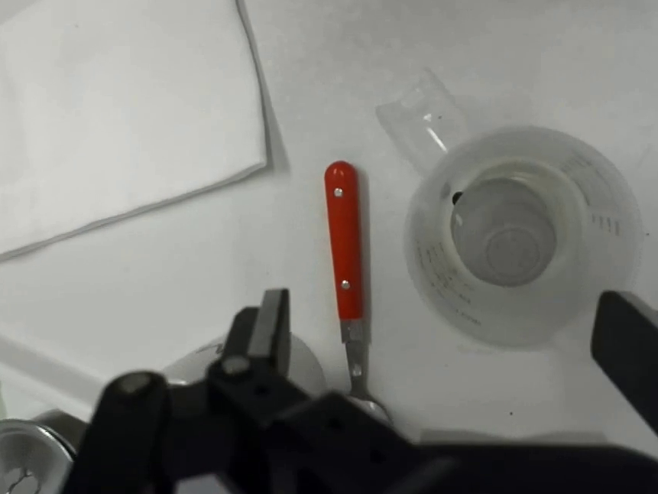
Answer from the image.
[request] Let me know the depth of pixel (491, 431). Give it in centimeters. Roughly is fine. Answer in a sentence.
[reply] The range from the camera to pixel (491, 431) is 31 centimeters.
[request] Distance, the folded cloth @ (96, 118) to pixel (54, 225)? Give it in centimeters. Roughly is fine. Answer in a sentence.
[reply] The straight-line distance between the folded cloth @ (96, 118) and pixel (54, 225) is 8 centimeters.
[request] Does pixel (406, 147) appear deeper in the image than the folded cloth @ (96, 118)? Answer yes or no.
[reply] no
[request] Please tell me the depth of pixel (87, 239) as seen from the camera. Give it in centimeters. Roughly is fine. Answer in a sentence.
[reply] The estimated depth of pixel (87, 239) from the camera is 37 centimeters.
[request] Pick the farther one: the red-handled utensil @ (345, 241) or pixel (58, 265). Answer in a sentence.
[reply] Comparing pixel (58, 265) and the red-handled utensil @ (345, 241), the more distant object is pixel (58, 265).
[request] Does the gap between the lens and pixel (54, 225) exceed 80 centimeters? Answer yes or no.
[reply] no
